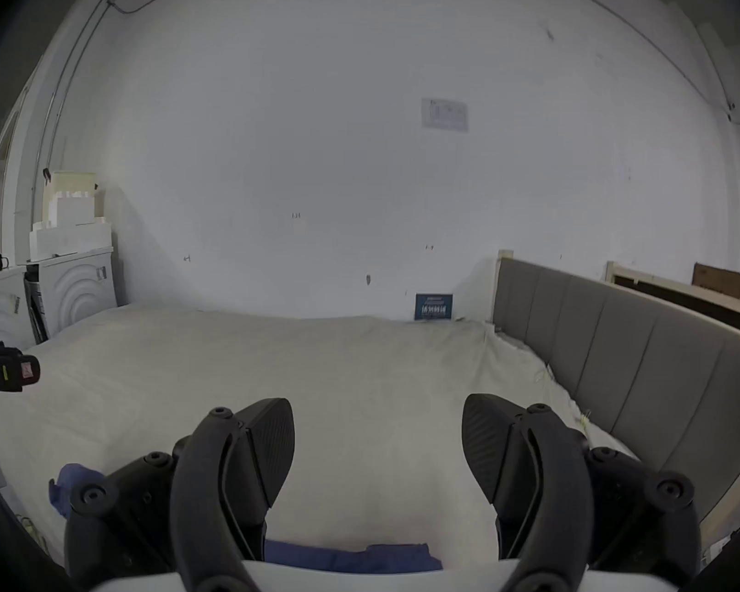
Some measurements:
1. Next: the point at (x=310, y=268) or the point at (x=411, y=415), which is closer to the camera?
point at (x=411, y=415)
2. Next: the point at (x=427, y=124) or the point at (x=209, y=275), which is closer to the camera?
point at (x=427, y=124)
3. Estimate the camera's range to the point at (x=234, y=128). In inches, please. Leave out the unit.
39.6
